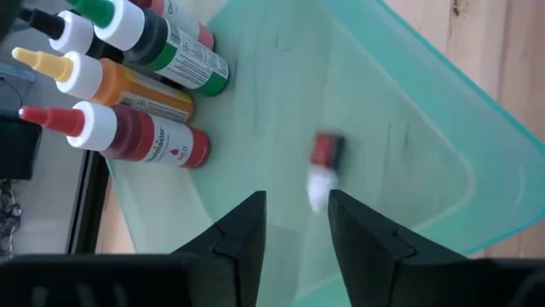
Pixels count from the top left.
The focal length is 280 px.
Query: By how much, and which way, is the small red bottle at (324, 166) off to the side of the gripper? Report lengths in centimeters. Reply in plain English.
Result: The side-to-side move that centers the gripper on the small red bottle at (324, 166) is 2.3 cm to the right.
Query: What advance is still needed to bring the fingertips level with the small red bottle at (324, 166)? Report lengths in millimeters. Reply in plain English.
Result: Looking down the gripper's axis, the fingertips are behind the small red bottle at (324, 166) by 74 mm.
